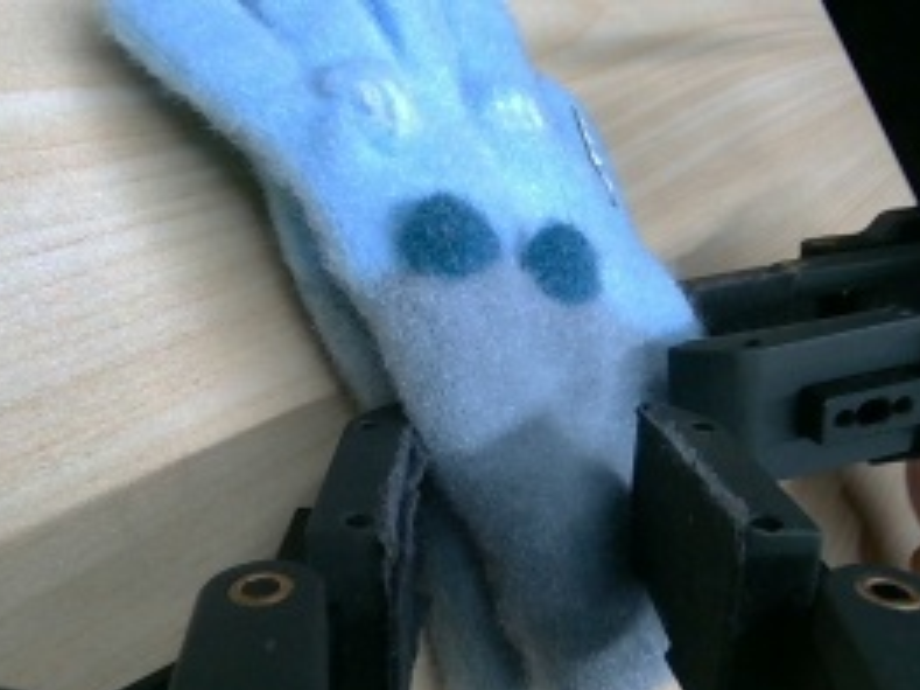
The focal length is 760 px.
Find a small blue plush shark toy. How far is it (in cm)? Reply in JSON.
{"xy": [501, 309], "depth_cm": 8.9}
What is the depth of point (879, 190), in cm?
31.3
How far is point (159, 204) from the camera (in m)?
0.10
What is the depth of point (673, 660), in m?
0.08
